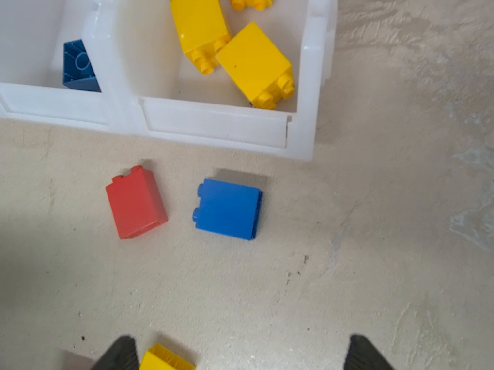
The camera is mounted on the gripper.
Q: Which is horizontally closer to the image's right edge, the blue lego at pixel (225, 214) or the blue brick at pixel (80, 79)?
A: the blue lego
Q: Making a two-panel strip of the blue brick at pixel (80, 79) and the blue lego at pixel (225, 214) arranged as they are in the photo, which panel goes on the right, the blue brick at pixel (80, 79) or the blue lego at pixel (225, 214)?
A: the blue lego
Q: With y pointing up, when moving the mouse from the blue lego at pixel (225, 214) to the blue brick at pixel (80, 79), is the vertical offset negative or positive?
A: positive
